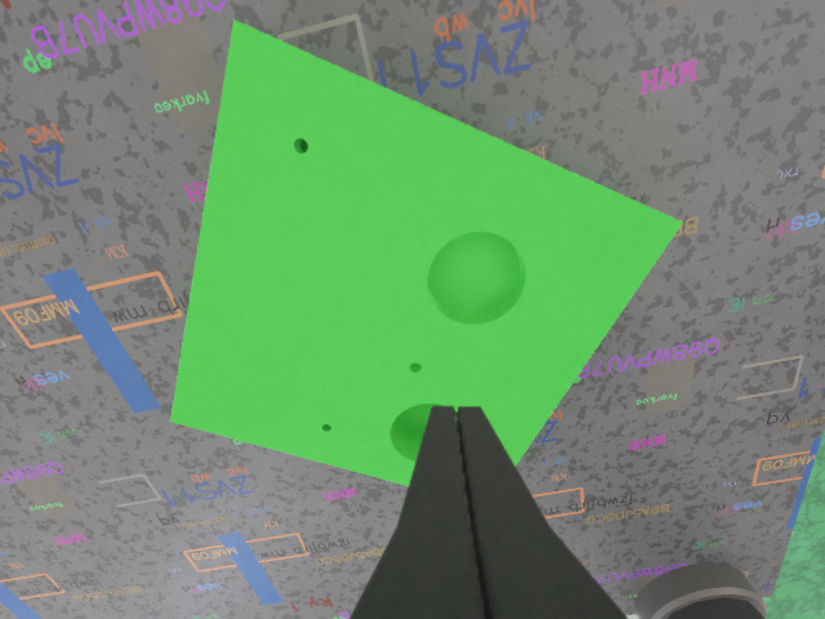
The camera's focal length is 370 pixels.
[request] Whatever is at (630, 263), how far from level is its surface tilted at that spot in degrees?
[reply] 0
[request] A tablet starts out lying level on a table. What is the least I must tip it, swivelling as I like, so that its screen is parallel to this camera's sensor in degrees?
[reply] 24
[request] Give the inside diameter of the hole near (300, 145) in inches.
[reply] 0.2
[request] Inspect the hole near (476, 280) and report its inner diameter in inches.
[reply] 1.6
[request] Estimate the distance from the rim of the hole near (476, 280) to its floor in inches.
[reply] 0.4
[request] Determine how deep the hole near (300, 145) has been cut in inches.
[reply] 0.3
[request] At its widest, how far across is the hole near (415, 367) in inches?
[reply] 0.2
